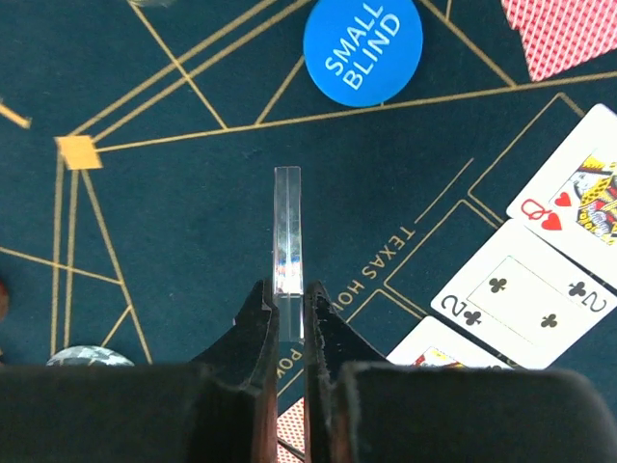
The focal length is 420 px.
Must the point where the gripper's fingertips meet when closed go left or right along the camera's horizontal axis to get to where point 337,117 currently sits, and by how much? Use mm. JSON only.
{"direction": "right", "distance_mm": 19}

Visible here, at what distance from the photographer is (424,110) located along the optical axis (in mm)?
193

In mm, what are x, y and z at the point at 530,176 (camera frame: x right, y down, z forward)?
(108, -27, 206)

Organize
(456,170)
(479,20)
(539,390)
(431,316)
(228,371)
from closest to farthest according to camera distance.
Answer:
(539,390), (228,371), (479,20), (456,170), (431,316)

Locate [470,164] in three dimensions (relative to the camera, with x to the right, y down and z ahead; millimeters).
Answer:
(78, -32, 203)

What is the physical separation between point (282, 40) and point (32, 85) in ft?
0.373

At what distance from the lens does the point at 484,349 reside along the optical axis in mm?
244

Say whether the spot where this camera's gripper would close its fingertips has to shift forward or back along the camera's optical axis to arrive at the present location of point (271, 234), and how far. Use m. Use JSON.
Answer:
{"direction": "forward", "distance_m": 0.063}

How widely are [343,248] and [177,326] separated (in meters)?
0.103

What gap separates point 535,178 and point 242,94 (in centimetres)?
14.7

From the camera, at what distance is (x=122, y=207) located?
204mm

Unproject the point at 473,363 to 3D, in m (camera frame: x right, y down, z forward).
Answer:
(0.097, 0.077, 0.246)

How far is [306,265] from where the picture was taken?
0.219m

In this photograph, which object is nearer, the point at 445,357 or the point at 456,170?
the point at 456,170

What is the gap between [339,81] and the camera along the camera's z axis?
0.594ft

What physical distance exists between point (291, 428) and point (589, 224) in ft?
0.654

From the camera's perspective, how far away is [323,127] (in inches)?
7.62

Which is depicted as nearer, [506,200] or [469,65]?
[469,65]

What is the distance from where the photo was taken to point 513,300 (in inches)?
9.14

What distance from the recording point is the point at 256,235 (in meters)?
0.212

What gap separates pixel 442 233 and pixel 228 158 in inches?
4.50

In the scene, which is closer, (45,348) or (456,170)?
(456,170)

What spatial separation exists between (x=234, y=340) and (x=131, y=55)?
14.8cm

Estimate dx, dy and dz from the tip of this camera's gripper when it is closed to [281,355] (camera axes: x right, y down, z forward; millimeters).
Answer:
(1, 4, -69)

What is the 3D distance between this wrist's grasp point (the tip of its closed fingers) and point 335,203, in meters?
0.070

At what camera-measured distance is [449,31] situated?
181 millimetres

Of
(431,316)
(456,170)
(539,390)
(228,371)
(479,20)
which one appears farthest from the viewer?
(431,316)
